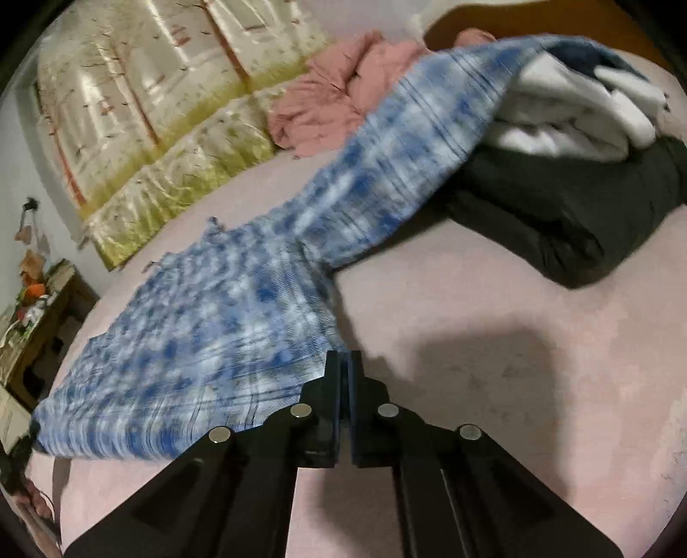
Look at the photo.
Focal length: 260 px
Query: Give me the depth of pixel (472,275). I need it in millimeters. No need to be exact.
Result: 171
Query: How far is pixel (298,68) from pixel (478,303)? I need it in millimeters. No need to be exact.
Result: 1228
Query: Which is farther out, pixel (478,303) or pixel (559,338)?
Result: pixel (478,303)
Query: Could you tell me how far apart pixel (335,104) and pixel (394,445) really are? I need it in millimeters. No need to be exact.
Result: 910
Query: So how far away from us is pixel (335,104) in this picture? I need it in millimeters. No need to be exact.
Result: 708
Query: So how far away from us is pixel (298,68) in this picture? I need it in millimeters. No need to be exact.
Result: 844
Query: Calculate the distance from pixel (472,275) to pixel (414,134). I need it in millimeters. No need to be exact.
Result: 124
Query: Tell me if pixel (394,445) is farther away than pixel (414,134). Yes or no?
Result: No.
